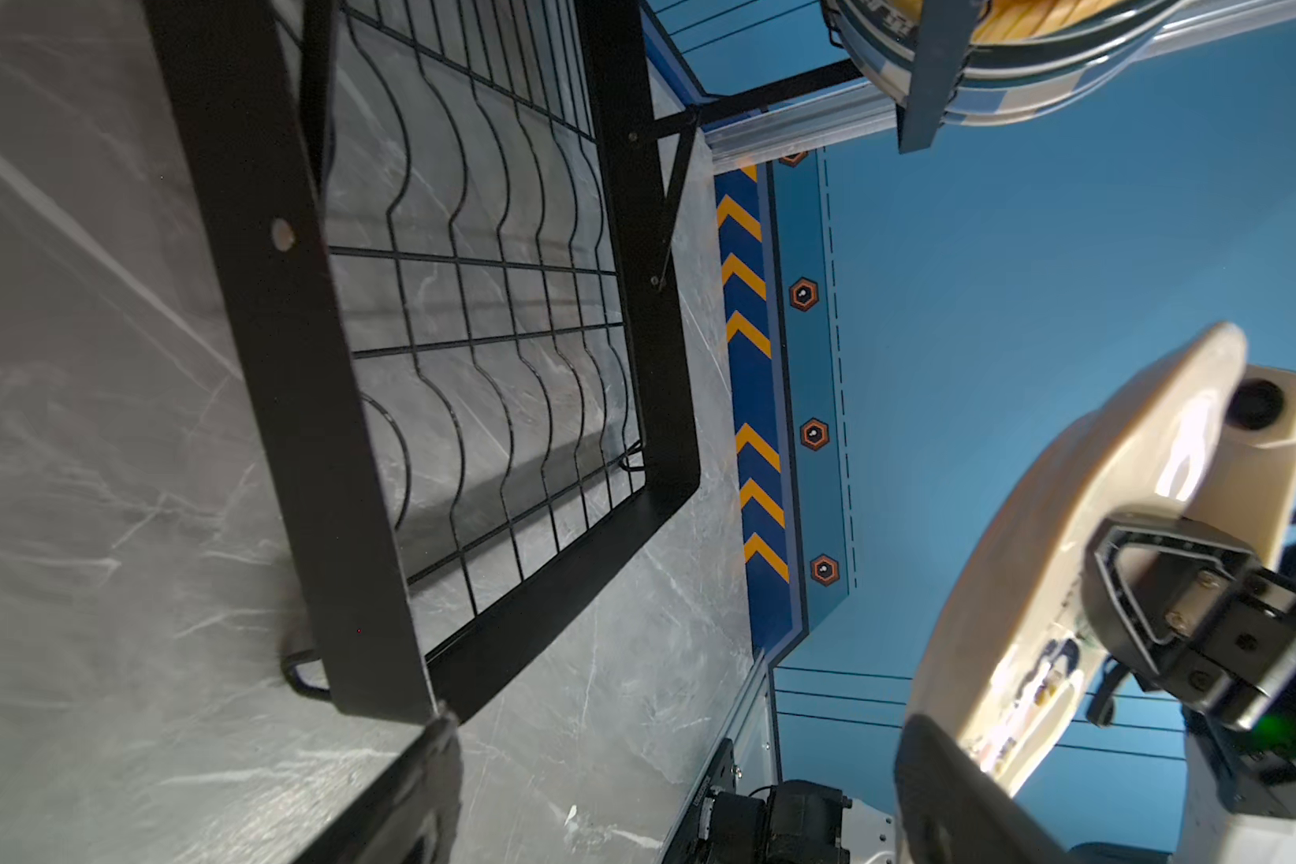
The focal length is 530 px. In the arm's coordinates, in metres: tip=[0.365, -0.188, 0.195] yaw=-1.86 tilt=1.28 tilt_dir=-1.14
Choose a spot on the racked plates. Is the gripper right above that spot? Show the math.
Racked plates: pixel (1035, 71)
Where the gripper would land: (137, 678)
Gap right in the picture: about 0.128 m
Gap up in the picture: about 0.219 m
Picture right, in the arm's axes = (cos(yaw), sin(yaw)) = (cos(-1.86), sin(-1.86)) = (-0.285, -0.958)
Picture up, in the arm's axes = (-sin(yaw), cos(yaw)) = (0.958, -0.285)
Move = gap right * picture right + gap up * picture up = 0.128 * (-0.285, -0.958) + 0.219 * (0.958, -0.285) = (0.173, -0.185) m
Target = tip + move = (0.365, -0.188) + (0.173, -0.185) = (0.538, -0.373) m
Length of the move = sqrt(0.173^2 + (-0.185)^2) = 0.253 m
Lined up (within 0.02 m)? 0.253 >= 0.02, so no
